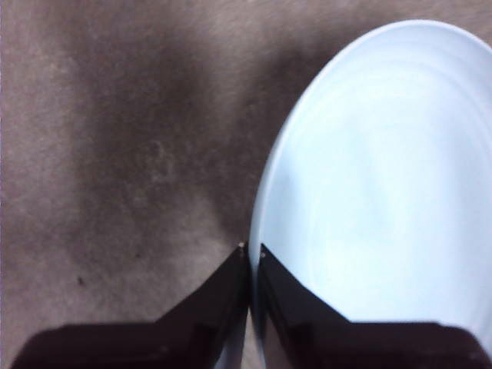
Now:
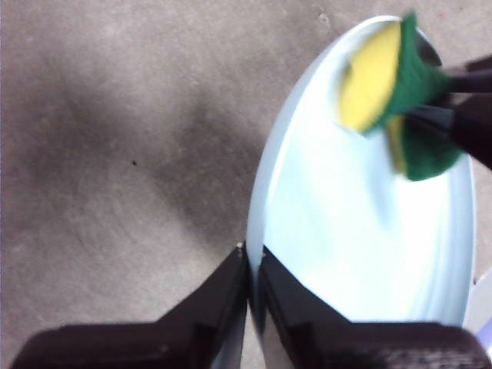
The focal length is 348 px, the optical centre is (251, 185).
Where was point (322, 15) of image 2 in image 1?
out of view
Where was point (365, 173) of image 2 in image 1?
out of view
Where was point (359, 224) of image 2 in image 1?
out of view
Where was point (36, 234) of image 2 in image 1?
hidden
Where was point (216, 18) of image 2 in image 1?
out of view
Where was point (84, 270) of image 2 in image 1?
hidden
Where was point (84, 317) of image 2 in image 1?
out of view
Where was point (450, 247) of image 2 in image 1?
out of view
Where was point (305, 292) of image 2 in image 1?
on the gripper
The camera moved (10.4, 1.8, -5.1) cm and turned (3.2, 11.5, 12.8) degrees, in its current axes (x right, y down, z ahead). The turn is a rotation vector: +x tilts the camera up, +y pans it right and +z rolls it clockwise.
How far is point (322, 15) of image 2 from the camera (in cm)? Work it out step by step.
Same point in image 1: out of view, so can't triangulate
Depth ≈ 28.0 cm
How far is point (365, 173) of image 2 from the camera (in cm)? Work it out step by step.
Same point in image 1: out of view, so can't triangulate
Depth ≈ 17.3 cm
